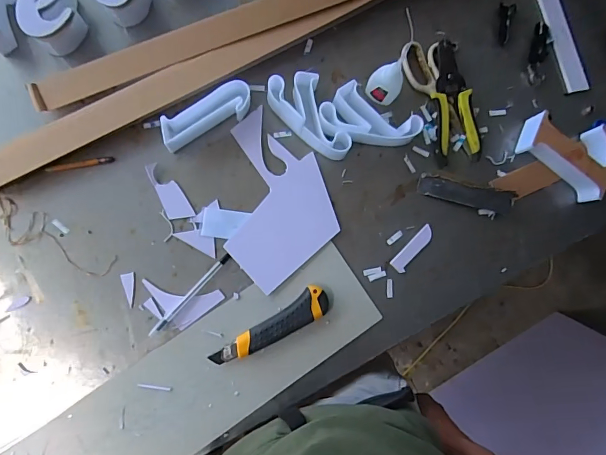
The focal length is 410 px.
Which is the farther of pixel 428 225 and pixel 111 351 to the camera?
pixel 428 225

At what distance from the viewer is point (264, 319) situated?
1.781 feet

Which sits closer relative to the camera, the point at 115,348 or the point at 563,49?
the point at 115,348

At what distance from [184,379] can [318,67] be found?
0.465 m

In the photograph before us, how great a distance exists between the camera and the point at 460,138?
59.9 cm

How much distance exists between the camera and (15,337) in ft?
1.705

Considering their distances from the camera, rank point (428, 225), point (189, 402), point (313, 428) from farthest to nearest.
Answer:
point (428, 225)
point (189, 402)
point (313, 428)

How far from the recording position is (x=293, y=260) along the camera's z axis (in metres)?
0.558

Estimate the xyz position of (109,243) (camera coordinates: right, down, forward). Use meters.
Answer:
(-0.255, 0.021, 0.544)

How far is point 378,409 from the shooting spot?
0.460 m

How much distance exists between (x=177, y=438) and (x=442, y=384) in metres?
1.064

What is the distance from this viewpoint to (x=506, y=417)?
1233mm

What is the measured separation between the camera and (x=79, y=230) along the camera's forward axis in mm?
543

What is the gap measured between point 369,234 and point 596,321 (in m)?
1.605

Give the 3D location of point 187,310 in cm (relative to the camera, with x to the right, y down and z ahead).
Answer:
(-15.2, 10.9, 54.0)

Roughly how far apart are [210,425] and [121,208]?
30.7 cm

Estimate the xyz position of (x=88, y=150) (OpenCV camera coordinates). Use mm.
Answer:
(-290, -104, 558)

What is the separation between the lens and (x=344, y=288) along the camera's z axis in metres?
0.564

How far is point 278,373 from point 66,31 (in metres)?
0.533

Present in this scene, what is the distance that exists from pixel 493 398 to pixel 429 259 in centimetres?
93.9

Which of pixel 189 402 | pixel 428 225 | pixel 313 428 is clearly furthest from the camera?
pixel 428 225

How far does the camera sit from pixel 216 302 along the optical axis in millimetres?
545

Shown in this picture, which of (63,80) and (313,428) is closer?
(313,428)
